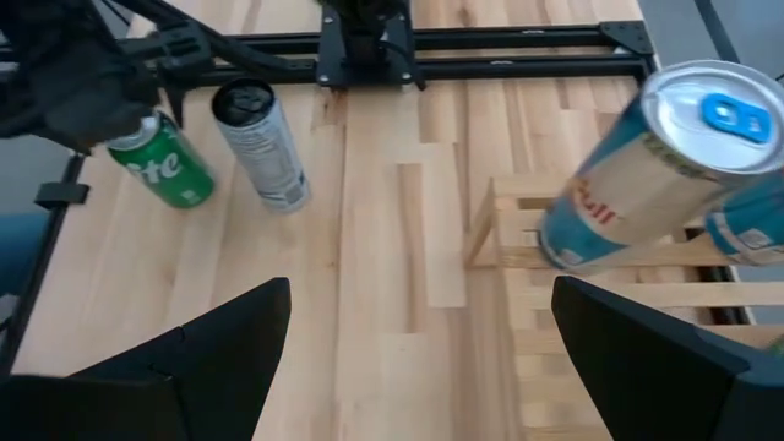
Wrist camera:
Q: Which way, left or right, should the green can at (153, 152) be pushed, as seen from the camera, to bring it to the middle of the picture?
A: right
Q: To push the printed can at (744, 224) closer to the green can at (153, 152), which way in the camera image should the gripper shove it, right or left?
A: left
